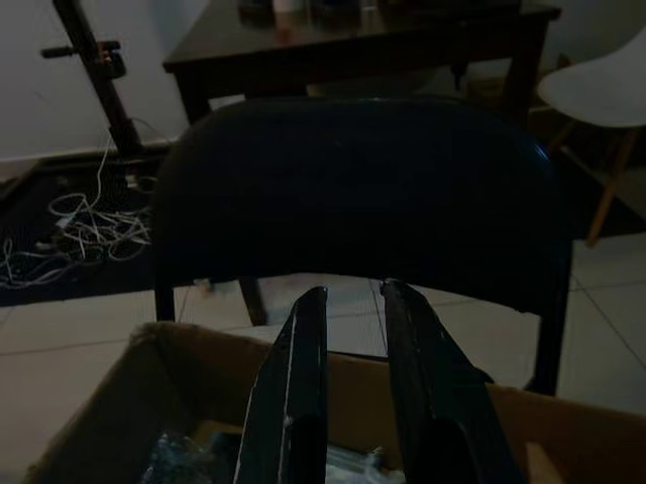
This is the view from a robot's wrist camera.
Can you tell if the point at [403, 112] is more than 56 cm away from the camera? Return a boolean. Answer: False
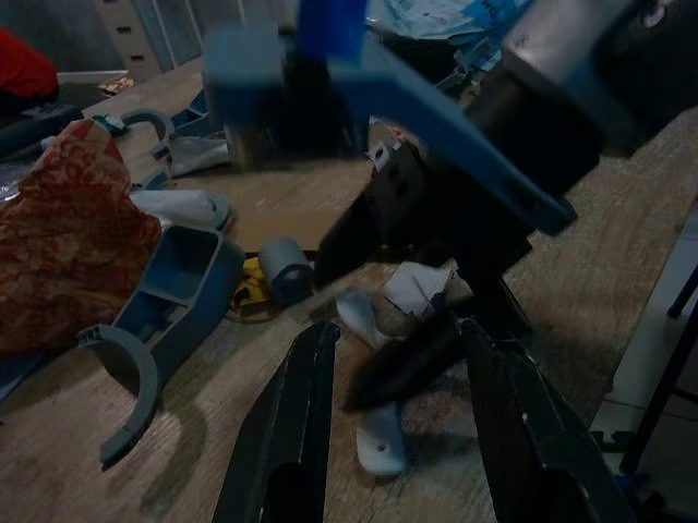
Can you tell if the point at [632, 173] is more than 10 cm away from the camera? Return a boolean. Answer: True
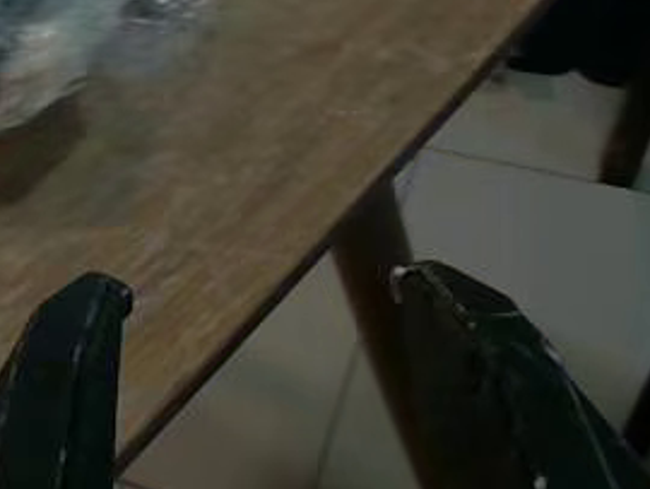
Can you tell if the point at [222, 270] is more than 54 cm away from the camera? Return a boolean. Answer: False
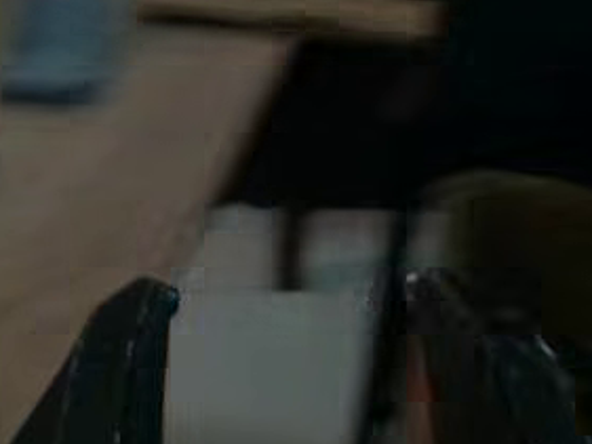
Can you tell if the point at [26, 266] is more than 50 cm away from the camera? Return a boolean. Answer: False
